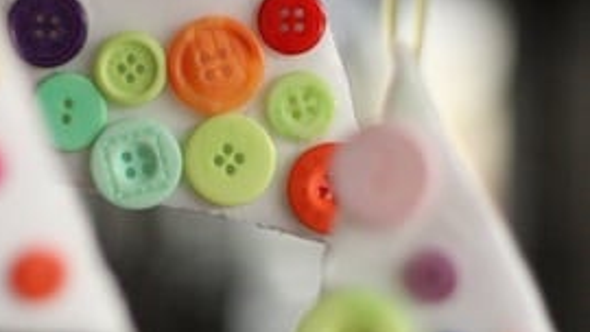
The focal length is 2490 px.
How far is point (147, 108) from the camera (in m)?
0.45
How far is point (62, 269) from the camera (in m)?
0.37
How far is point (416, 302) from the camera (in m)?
0.41
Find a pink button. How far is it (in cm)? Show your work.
Pixel: (383, 175)
Opposite edges: (350, 217), (416, 134)
Apparent size = √((416 - 350)² + (217 - 134)²) = 106 px
Physical size ≈ 1.7 cm
Distance from the camera = focal length × physical size / apparent size = 2490 × 1.7 / 106 = 39.9 cm
